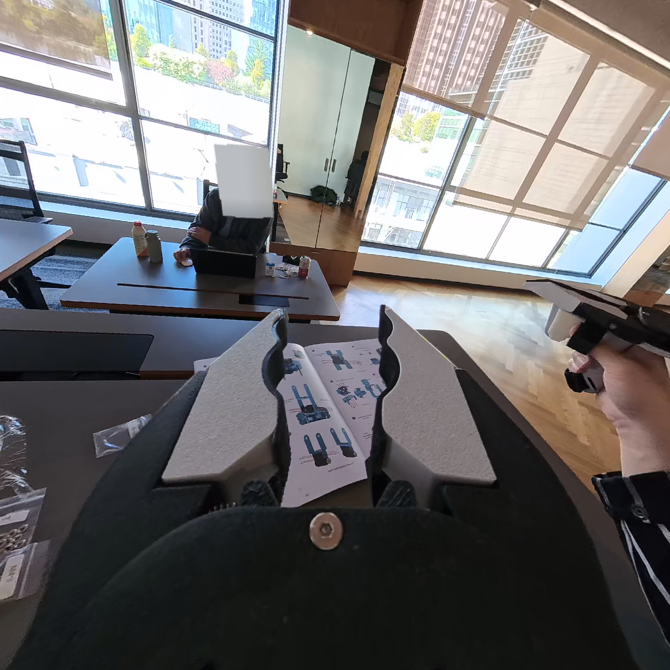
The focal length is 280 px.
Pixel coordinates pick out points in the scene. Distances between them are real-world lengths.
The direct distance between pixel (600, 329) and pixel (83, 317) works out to 0.78 metres.
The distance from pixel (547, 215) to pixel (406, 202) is 2.27 metres.
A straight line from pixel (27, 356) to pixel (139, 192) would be 3.28 metres long.
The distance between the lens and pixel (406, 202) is 3.59 metres.
